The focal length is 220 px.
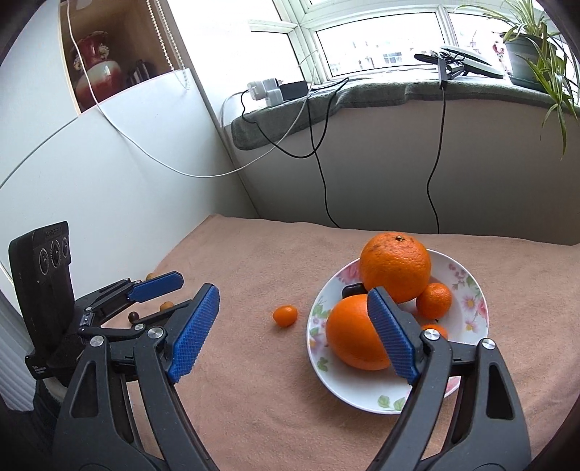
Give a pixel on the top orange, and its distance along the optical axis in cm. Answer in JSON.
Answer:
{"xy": [395, 266], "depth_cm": 17.5}

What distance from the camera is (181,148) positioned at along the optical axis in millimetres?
470

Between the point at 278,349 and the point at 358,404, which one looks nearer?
the point at 358,404

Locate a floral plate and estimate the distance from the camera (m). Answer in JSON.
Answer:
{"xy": [468, 286], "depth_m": 0.168}

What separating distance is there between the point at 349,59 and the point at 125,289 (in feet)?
4.201

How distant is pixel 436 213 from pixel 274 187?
39.6 centimetres

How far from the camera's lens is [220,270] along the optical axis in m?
0.375

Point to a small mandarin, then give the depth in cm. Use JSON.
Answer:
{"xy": [434, 301], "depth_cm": 17.0}

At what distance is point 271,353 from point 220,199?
0.457 metres

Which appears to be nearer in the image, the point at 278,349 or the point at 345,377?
the point at 345,377

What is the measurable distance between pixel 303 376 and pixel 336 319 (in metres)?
0.081

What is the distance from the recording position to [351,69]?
929 millimetres

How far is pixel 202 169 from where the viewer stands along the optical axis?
1.735ft

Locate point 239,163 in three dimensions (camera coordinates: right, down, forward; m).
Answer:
(-0.145, -0.183, 0.593)

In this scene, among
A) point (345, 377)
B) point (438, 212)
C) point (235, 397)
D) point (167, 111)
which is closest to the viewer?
point (345, 377)

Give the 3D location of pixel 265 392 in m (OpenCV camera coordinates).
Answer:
(-0.026, 0.169, 0.185)

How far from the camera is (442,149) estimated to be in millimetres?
306

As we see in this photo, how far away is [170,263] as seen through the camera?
1.468ft

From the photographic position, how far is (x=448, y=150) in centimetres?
30.0

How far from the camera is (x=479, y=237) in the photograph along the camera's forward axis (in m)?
0.231
